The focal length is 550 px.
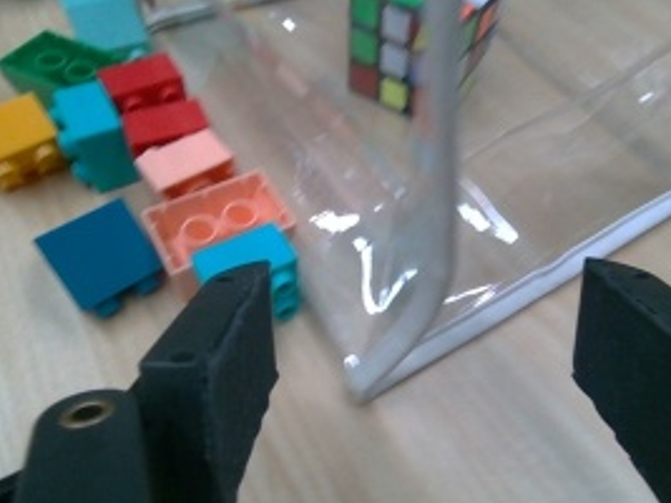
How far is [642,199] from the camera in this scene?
9.90 inches

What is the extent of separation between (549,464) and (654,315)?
0.125 m

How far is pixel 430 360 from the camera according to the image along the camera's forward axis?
198 millimetres

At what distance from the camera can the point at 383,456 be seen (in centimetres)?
18.0

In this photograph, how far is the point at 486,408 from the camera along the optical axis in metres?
0.190

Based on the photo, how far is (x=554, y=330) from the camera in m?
0.209

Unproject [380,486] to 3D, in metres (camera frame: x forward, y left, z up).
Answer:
(0.174, -0.015, -0.076)

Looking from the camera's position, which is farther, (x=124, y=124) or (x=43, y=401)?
(x=124, y=124)

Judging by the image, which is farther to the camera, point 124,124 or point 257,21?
point 257,21

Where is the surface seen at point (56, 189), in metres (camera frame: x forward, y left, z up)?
(0.244, 0.118, 0.026)

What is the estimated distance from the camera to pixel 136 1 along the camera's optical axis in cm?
28.0

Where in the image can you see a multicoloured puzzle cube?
[415,33]

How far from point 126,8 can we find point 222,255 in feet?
0.535

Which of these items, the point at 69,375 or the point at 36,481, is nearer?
the point at 36,481

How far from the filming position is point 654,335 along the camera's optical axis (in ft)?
0.239

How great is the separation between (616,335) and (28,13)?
0.351 m

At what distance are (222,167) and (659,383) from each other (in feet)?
0.576

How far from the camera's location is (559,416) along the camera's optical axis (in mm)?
189

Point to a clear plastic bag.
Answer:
(604, 119)
